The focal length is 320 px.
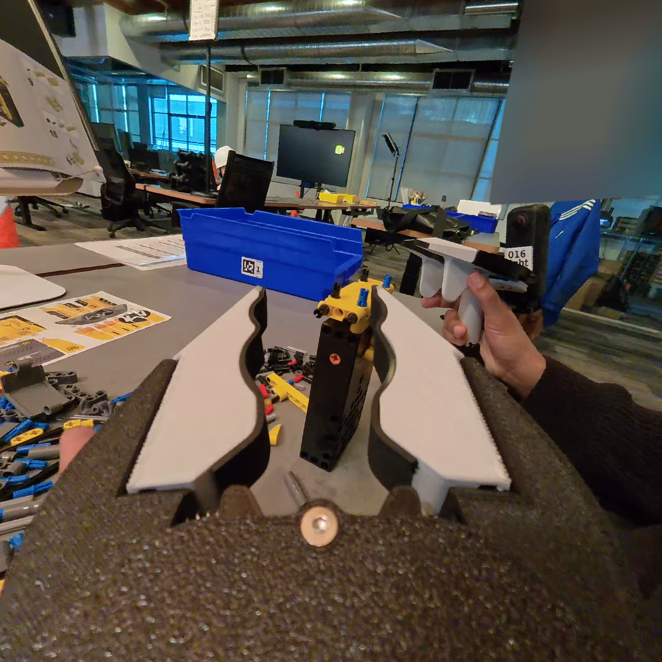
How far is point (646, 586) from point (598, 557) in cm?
24.0

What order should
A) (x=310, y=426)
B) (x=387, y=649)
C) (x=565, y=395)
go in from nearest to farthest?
(x=387, y=649)
(x=310, y=426)
(x=565, y=395)

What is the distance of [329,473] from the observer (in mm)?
219

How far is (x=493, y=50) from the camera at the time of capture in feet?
13.361

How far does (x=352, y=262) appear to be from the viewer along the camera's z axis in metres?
0.599

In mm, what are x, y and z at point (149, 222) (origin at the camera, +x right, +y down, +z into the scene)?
(-2283, -1364, 3900)

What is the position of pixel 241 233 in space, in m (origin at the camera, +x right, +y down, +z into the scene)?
(-0.146, -0.157, 0.507)

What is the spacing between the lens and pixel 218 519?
0.053 meters

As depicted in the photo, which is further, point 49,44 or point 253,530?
point 49,44

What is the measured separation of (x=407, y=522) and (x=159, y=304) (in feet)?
1.452

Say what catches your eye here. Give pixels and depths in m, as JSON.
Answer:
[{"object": "grey bench", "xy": [196, 307], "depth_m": 0.429}, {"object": "blue bin", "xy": [270, 249], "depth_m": 0.505}]

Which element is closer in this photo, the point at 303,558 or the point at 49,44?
the point at 303,558

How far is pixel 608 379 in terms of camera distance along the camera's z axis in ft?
7.226

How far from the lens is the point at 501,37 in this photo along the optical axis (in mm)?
3969

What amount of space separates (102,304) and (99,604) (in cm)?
43.6

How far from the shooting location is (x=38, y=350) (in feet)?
0.937

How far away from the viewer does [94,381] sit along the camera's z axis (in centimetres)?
26.2

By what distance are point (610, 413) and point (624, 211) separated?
6.213 meters
